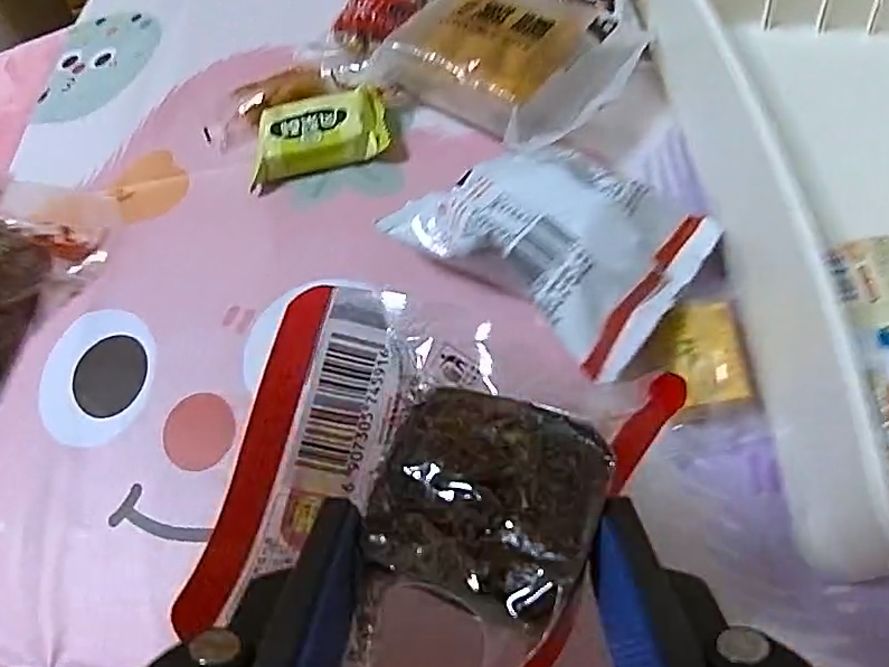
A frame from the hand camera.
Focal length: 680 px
(1) Relative to the green packet near <323, 133>, how far left/right, up/down and forward/back is the orange cake pack near <491, 44>, using the camera's directions?
Solution: 8.0 cm to the right, 3.7 cm up, 1.9 cm back
(2) where is the orange cake pack near <491, 44> relative to the silver-white packet near <552, 240> in camera left/right, up/down, forward/back terms?
Solution: 1.9 cm to the left, 10.1 cm up, 6.3 cm forward
(3) hey, in this photo is the red packet near <379, 10> on the left or right side of the silver-white packet near <552, 240>?
Solution: left
(4) Would carrying the silver-white packet near <552, 240> to the red packet near <379, 10> move it farther from the camera or closer to the camera?
Solution: farther
